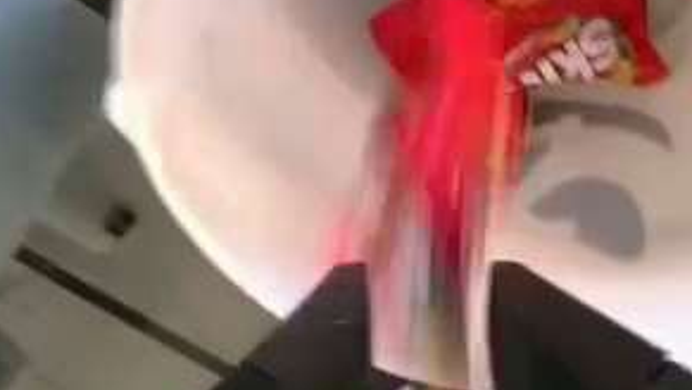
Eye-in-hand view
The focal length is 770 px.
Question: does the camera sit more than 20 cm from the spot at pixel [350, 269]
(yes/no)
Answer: no

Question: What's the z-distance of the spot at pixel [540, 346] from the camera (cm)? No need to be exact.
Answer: Roughly 8 cm.

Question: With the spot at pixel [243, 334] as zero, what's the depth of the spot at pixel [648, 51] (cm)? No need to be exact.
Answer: Looks like -173 cm.

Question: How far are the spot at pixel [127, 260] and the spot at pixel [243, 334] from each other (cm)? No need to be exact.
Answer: Around 34 cm.

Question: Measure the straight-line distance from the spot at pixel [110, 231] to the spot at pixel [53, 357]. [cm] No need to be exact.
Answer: 60 cm or so.

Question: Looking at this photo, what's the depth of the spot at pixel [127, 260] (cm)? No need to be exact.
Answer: I'd estimate 185 cm.

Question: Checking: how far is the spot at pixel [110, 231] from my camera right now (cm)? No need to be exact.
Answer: Roughly 178 cm.

